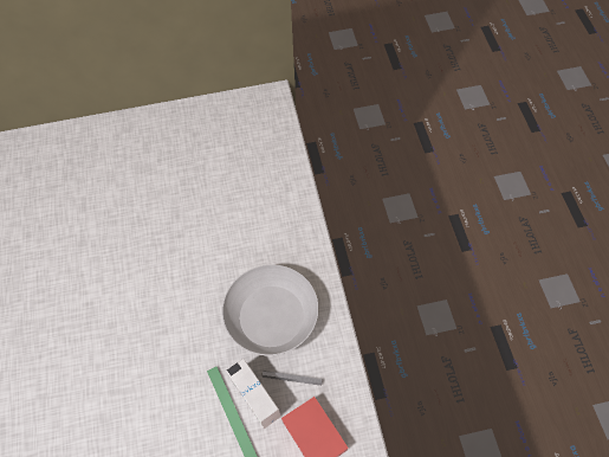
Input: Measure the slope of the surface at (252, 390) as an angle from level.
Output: 0 degrees.
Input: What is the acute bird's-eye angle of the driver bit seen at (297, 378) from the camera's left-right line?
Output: 8 degrees.
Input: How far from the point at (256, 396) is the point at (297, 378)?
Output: 0.063 meters.
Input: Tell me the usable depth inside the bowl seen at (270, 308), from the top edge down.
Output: 0.025 meters.
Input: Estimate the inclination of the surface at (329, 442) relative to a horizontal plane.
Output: 0 degrees.
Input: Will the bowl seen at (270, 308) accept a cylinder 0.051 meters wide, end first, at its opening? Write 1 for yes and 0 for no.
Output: 1
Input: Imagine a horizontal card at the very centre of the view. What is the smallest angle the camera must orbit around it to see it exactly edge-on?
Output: 61 degrees.
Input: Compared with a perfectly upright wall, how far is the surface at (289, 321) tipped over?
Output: 90 degrees.
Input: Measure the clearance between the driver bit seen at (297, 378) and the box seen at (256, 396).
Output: 0.007 meters.
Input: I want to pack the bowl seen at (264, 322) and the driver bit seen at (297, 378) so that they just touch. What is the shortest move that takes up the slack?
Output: 0.022 meters.
